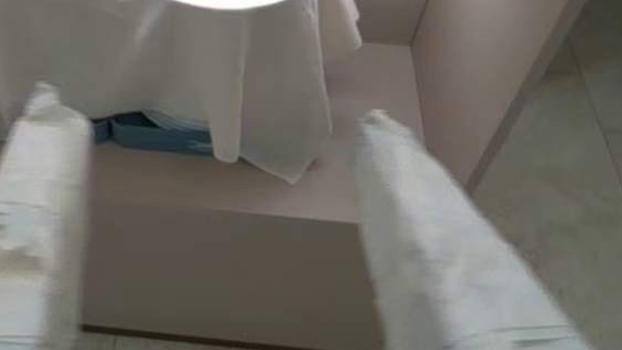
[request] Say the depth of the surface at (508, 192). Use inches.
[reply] 62.8 inches
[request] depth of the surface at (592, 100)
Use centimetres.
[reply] 180.1 centimetres
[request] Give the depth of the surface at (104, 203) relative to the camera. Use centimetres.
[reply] 91.4 centimetres
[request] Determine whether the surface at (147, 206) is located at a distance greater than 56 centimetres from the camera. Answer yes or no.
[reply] yes
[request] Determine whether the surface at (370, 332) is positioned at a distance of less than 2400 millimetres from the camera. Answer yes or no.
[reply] yes
